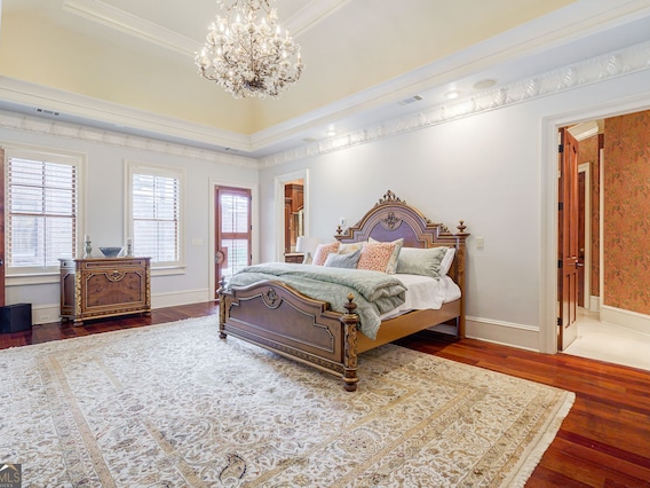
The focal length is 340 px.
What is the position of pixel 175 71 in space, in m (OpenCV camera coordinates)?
(-2.31, -2.66, 5.12)

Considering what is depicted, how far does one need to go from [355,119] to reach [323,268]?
248cm

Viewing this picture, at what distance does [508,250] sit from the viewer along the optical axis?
12.4 ft

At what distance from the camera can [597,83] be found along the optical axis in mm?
3225

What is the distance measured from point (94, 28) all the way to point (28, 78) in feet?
3.37

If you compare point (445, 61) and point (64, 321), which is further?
point (64, 321)

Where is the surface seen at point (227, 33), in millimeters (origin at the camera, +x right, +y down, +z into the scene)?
(-875, -1871, 2973)

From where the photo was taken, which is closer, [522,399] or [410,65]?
[522,399]

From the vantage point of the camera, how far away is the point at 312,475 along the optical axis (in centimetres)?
163

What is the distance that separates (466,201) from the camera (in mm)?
4099

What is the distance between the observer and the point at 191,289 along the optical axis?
20.2ft

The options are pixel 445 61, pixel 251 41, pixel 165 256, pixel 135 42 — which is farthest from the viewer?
pixel 165 256

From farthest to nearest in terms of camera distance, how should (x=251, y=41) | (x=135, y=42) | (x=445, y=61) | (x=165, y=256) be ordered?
(x=165, y=256) → (x=135, y=42) → (x=445, y=61) → (x=251, y=41)

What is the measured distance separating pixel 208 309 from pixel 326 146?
134 inches

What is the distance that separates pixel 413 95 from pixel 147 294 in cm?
472

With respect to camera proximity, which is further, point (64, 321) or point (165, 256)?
point (165, 256)

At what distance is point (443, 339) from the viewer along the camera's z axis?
4043 millimetres

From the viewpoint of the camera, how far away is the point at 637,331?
4.39 m

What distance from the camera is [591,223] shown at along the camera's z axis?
18.6 feet

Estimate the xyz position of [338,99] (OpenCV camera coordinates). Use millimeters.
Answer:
(187, -2137, 4977)

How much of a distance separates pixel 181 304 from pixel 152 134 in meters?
2.92

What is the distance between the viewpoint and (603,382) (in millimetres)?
2822

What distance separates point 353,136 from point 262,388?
4015 mm
